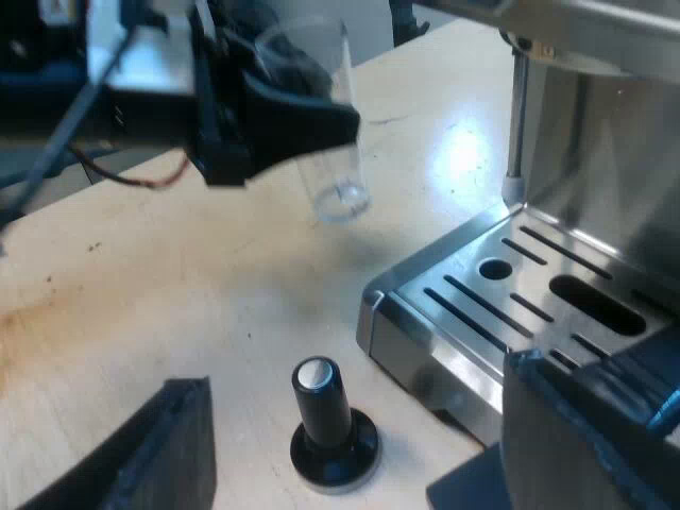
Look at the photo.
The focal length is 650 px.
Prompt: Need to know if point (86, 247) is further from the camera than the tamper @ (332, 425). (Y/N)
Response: Y.

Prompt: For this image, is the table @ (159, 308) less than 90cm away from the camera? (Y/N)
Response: Y.

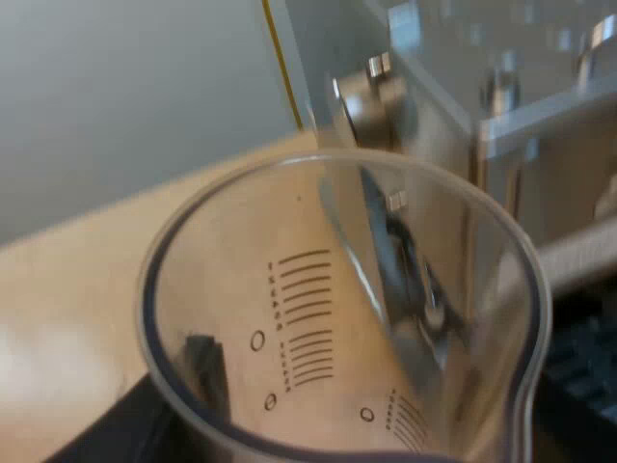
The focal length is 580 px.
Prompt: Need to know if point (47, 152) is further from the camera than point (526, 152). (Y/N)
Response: Y.

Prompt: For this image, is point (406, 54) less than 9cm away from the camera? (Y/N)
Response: N.

